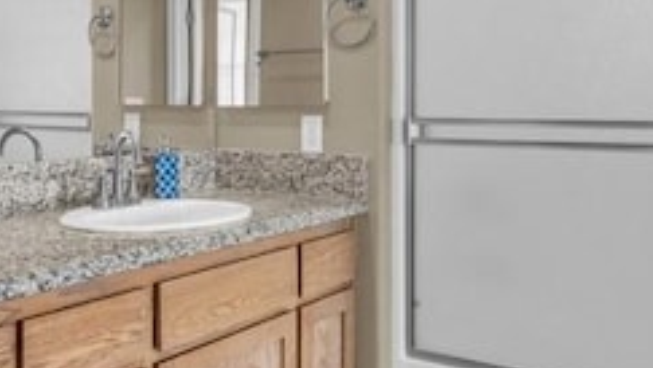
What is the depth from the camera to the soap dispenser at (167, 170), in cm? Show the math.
Edges: (166, 146), (166, 199)
Actual size across the view ≈ 16.2 cm
Apparent size = 199 - 146 = 53 px
Focal length ≈ 780 px
Depth = focal length * actual size / apparent size = 780 * 16.2 / 53 = 238.4 cm
